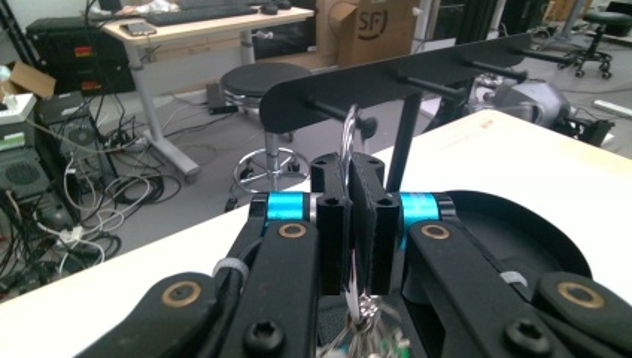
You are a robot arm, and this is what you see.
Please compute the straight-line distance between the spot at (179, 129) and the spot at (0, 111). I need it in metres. Close to 0.80m.
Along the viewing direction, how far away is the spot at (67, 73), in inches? Close to 83in.
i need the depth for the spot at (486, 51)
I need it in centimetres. I'd estimate 23cm.
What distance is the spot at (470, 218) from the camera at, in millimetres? Its depth is about 358mm.
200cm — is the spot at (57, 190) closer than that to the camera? yes
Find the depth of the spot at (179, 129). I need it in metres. 1.88m.
